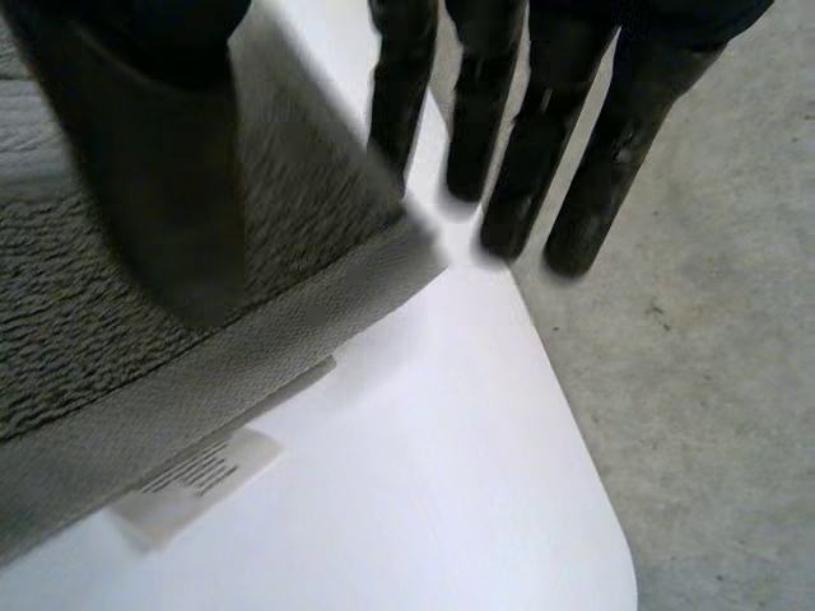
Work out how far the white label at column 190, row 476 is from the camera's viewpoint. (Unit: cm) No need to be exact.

15

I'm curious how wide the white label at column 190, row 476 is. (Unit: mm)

16

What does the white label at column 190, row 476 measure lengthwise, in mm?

56

